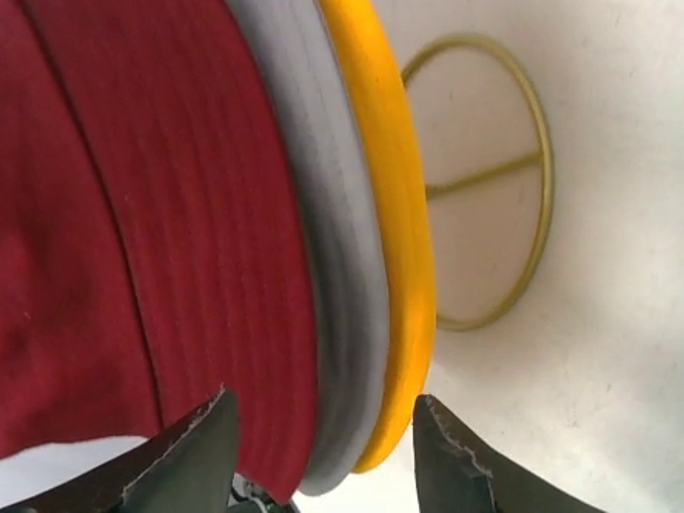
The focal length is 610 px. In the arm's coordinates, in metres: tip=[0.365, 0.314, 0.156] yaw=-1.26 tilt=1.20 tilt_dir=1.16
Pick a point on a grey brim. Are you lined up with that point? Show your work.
Grey brim: at (273, 0)
Going straight down, the gripper lands at: (674, 351)
Gap right in the image ≈ -0.021 m
Gap up in the image ≈ 0.097 m
Image right, in the arm's axes = (cos(yaw), sin(yaw)) = (cos(-1.26), sin(-1.26)) = (0.306, -0.952)
Image up, in the arm's axes = (-sin(yaw), cos(yaw)) = (0.952, 0.306)
Move = gap right × image right + gap up × image up = -0.021 × (0.306, -0.952) + 0.097 × (0.952, 0.306) = (0.086, 0.050) m
Goal = tip + move = (0.365, 0.314) + (0.086, 0.050) = (0.451, 0.364) m
Distance to move = √(0.086² + 0.050²) = 0.099 m
Lined up (within 0.02 m)? 0.099 ≥ 0.02, so no
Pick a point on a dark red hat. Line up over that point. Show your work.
Dark red hat: at (80, 253)
Going straight down, the gripper lands at: (674, 351)
Gap right in the image ≈ -0.056 m
Gap up in the image ≈ 0.035 m
Image right, in the arm's axes = (cos(yaw), sin(yaw)) = (cos(-1.26), sin(-1.26)) = (0.306, -0.952)
Image up, in the arm's axes = (-sin(yaw), cos(yaw)) = (0.952, 0.306)
Move = gap right × image right + gap up × image up = -0.056 × (0.306, -0.952) + 0.035 × (0.952, 0.306) = (0.016, 0.064) m
Goal = tip + move = (0.365, 0.314) + (0.016, 0.064) = (0.381, 0.378) m
Distance to move = √(0.016² + 0.064²) = 0.066 m
Lined up already (within 0.02 m)? 0.066 ≥ 0.02, so no
